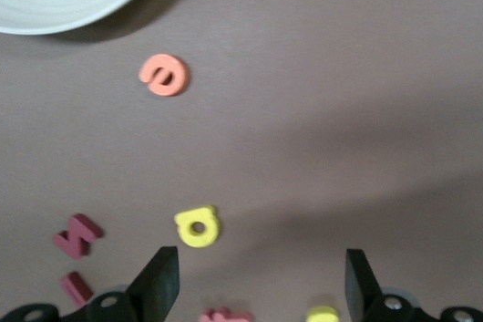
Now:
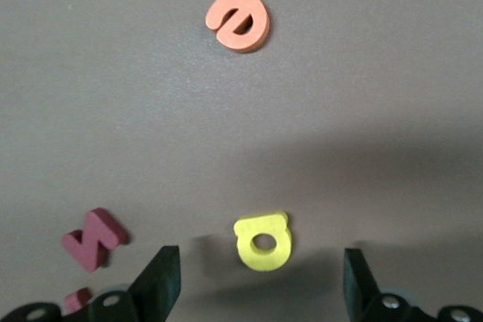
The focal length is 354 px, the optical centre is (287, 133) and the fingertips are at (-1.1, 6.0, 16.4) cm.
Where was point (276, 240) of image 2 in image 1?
[206, 225]
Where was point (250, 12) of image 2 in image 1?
[171, 69]
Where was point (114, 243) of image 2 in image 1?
[92, 237]
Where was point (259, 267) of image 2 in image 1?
[196, 245]
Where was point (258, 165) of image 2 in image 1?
[189, 173]
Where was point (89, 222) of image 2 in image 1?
[72, 224]
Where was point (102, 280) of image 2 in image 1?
[87, 265]
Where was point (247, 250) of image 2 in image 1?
[186, 234]
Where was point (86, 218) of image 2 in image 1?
[69, 221]
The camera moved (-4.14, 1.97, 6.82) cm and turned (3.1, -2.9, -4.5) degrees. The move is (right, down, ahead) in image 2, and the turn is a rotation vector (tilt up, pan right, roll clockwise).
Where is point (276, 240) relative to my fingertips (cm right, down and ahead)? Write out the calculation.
Same point in image 1: (206, 225)
Lens distortion: small
Without the rotation = (206, 225) rotated by (-3.1, 2.9, 4.5) degrees = (216, 239)
Disparity in x = 216 - 276 = -60 px
Pixels from centre = 216 - 287 = -71 px
Depth = (focal length · move right - pixels from centre · move ahead) / disparity = (354 · (-4.14) - (-71) · 6.82) / (-60) = (-1465.56 - (-484.22)) / (-60) = -981.34 / (-60) = 16.4 cm
Right of the camera = (x - centre x) · depth / focal length = (276 - 287) · 16.4 / 354 = -0.5 cm
Down from the camera = (y - centre y) · depth / focal length = (240 - 133) · 16.4 / 354 = 5.0 cm
From the fingertips = (right, down, depth) - fingertips = (-0.5, 5.0, 16.4) - (-1.1, 6.0, 16.4) = (0.6, -1.0, 0.0) cm
Would the fingertips close on that exact spot? yes
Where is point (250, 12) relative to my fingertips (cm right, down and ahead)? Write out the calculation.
Same point in image 1: (171, 69)
Lens distortion: small
Without the rotation = (171, 69) rotated by (-3.1, 2.9, 4.5) degrees = (196, 81)
Disparity in y = 81 - 12 = 69 px
Pixels from centre = 81 - 133 = -52 px
Depth = (focal length · move down - pixels from centre · move ahead) / disparity = (354 · 1.97 - (-52) · 6.82) / 69 = (697.38 - (-354.64)) / 69 = 1052.02 / 69 = 15.2 cm
Right of the camera = (x - centre x) · depth / focal length = (250 - 287) · 15.2 / 354 = -1.6 cm
Down from the camera = (y - centre y) · depth / focal length = (12 - 133) · 15.2 / 354 = -5.2 cm
From the fingertips = (right, down, depth) - fingertips = (-1.6, -5.2, 15.2) - (-1.1, 6.0, 16.4) = (-0.5, -11.2, -1.2) cm
Would the fingertips close on that exact spot? no
